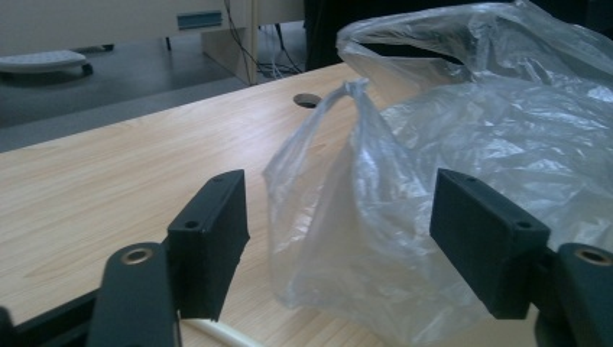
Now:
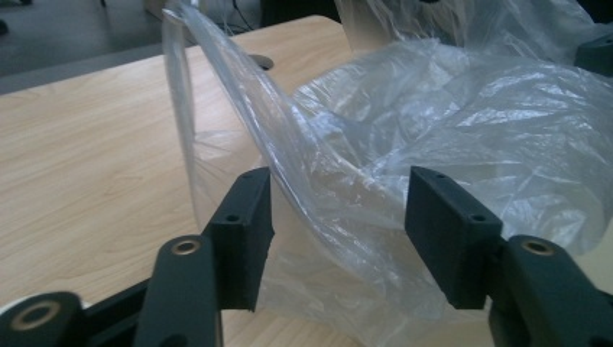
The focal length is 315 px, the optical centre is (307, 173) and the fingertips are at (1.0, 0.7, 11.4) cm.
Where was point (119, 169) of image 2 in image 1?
[194, 189]
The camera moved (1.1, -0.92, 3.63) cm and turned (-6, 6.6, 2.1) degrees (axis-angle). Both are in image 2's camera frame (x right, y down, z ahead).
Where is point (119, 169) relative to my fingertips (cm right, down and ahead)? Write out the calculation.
Match in image 1: (194, 189)
Lens distortion: small
With the camera's turn undone = (194, 189) rotated by (6, -6.6, -2.1) degrees = (151, 161)
Shift in x = 151 - 119 = 32 px
Pixels from centre = 151 - 307 = -156 px
Depth = (focal length * move right - pixels from centre * move ahead) / shift = (315 * 1.1 - (-156) * 3.63) / 32 = (346.5 - (-566.28)) / 32 = 912.78 / 32 = 28.5 cm
Right of the camera: about -17.2 cm
Down from the camera: about -0.3 cm
From the fingertips = (right, down, depth) - fingertips = (-17.2, -0.3, 28.5) - (1.0, 0.7, 11.4) = (-18.2, -1.0, 17.1) cm
If I closed now, would that point be between the fingertips? no
